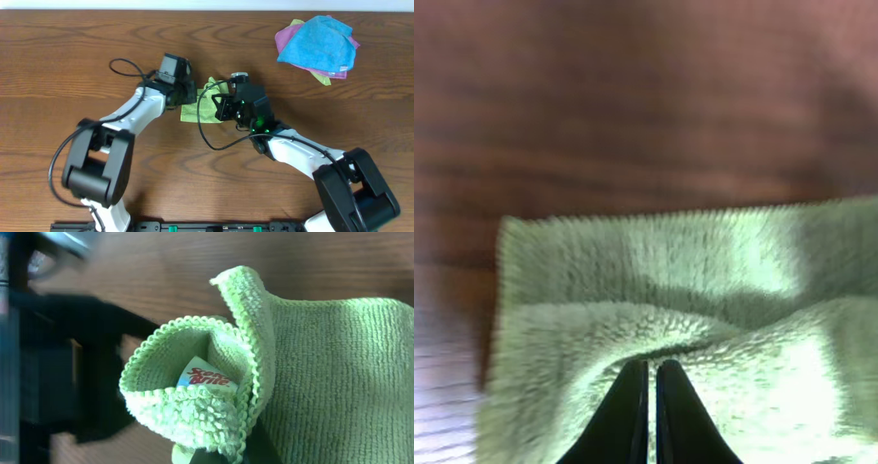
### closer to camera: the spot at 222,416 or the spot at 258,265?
spot at 222,416

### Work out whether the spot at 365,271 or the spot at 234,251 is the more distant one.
spot at 234,251

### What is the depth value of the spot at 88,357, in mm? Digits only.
125

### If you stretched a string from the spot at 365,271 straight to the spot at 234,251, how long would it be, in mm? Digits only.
133

